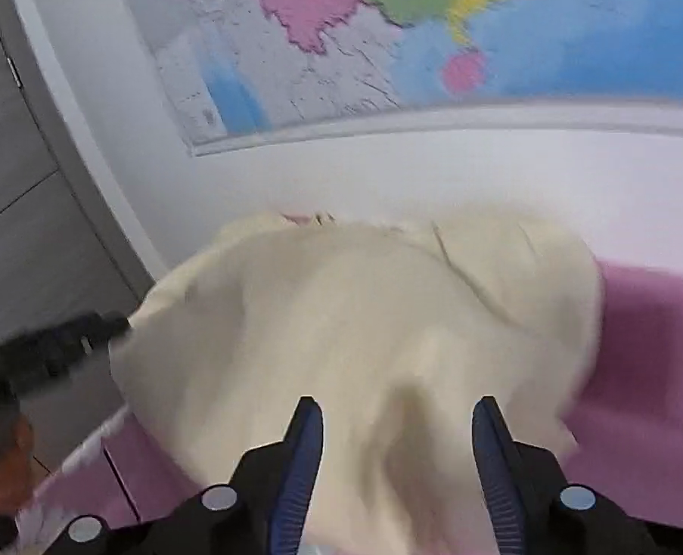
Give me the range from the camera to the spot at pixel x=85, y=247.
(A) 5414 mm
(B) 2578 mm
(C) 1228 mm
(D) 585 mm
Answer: C
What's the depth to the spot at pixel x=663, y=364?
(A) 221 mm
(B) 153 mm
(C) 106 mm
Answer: A
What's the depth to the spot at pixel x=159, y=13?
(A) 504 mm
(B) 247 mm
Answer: A
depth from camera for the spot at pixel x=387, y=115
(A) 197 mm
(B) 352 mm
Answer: B
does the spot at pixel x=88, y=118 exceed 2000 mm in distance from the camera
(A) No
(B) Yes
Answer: A
